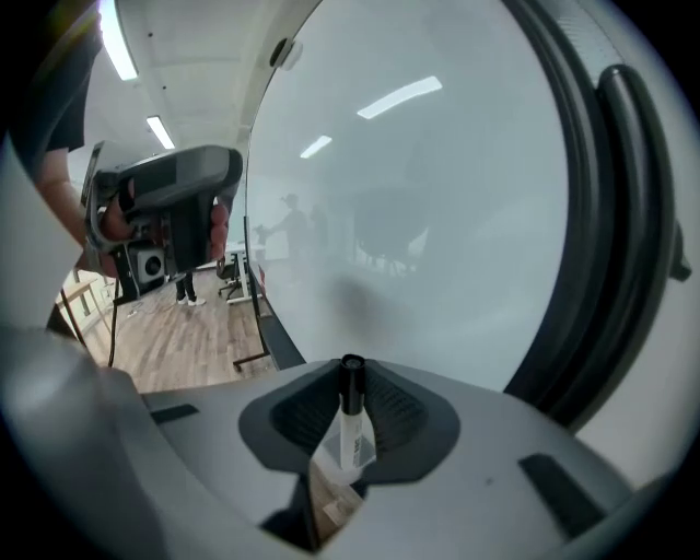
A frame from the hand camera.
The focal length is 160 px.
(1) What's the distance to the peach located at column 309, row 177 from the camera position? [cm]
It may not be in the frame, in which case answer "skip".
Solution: skip
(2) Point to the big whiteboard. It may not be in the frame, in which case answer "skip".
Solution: column 438, row 219
